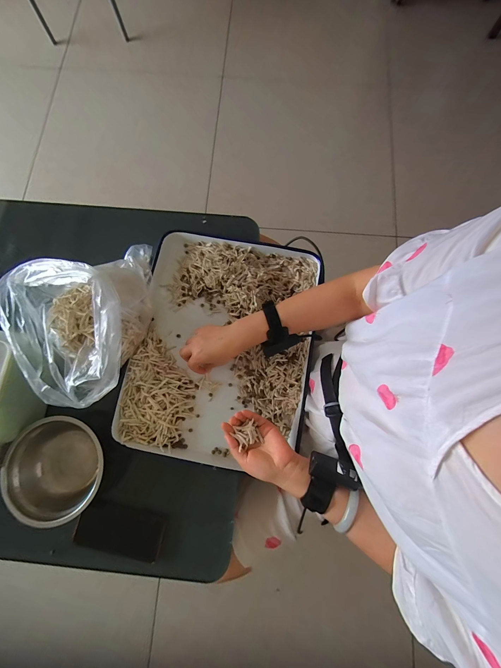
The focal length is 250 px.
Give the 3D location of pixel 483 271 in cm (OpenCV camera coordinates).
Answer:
(19.7, -5.3, 21.3)

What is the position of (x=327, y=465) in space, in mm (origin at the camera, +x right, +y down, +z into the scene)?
(109, 184, 355)

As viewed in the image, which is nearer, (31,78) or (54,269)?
(54,269)

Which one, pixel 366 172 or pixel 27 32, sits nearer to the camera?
pixel 366 172

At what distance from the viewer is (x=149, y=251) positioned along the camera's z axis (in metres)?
0.563

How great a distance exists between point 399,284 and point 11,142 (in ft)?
5.709

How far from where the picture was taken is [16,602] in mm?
778

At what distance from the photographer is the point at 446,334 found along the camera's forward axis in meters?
0.231

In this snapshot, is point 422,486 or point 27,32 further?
point 27,32

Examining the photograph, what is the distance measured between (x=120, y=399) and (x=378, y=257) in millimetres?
1099

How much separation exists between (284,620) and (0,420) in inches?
37.07

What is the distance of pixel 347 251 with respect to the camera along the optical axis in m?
1.075

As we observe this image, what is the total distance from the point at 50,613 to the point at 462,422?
1229mm

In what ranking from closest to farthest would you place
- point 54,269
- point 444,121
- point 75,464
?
point 54,269, point 75,464, point 444,121

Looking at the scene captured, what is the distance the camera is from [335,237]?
102.5cm

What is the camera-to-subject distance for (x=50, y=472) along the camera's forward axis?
0.481m

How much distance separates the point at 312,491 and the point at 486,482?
0.783 feet

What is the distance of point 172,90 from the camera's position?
44.01 inches

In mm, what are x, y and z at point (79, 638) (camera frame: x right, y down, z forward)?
(-494, 880, 728)

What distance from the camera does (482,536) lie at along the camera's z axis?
182 millimetres

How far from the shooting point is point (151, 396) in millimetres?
481

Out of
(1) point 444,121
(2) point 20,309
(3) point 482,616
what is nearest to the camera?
(3) point 482,616

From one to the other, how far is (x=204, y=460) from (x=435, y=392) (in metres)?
0.408
